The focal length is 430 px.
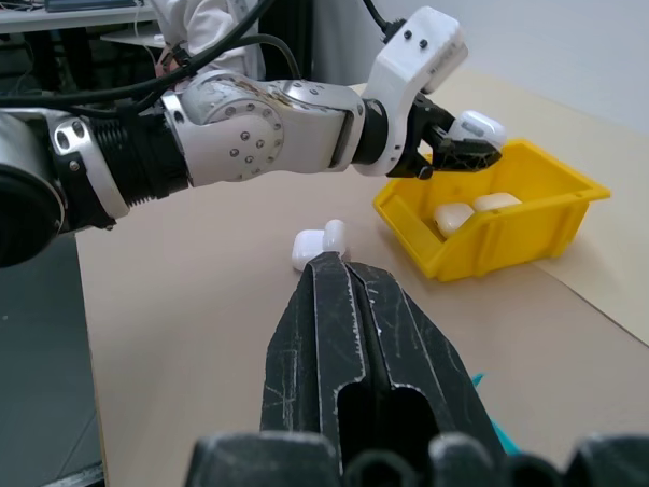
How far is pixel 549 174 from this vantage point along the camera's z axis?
40.3cm

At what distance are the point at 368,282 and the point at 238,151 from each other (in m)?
0.21

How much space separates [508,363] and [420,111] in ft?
0.65

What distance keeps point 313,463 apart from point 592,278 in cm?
41.7

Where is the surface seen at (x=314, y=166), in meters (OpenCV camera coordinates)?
(-0.007, -0.056, 0.310)

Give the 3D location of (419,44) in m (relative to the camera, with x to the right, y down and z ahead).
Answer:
(0.067, -0.140, 0.302)

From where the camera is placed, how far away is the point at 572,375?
0.31 m

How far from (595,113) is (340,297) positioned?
768 mm

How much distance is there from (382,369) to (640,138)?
0.74m

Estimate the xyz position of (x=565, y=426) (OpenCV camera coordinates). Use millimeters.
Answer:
(156, 118, 277)

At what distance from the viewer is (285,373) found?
2.43 inches

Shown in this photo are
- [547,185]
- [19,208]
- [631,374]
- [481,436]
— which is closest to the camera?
[481,436]

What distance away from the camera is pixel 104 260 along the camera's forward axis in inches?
16.14

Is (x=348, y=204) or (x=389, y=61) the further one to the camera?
(x=348, y=204)

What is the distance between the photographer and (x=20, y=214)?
0.676 feet

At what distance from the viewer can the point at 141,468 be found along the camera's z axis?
0.26 m

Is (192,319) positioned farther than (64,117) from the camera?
Yes

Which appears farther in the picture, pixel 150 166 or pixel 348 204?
pixel 348 204

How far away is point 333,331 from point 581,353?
32.7 centimetres

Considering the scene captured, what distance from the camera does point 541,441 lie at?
268mm

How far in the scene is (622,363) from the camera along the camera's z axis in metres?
0.32

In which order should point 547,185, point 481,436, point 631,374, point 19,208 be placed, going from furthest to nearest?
point 547,185, point 631,374, point 19,208, point 481,436

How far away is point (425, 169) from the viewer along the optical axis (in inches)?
13.85
